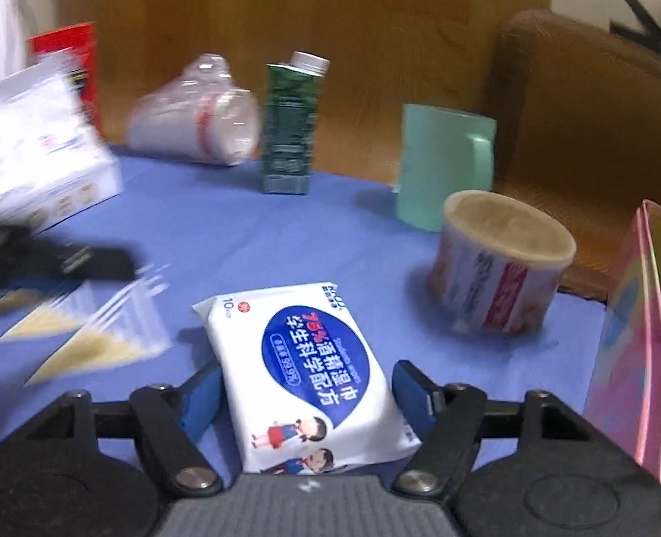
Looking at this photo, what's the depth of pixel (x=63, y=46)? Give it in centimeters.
31.8 cm
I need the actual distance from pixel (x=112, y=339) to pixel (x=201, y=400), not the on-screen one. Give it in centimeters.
9.5 cm
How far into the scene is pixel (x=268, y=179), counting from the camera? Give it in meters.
0.328 m
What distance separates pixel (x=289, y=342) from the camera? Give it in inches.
5.1 in
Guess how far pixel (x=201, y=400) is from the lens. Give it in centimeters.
10.3 cm
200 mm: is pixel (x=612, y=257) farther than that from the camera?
Yes
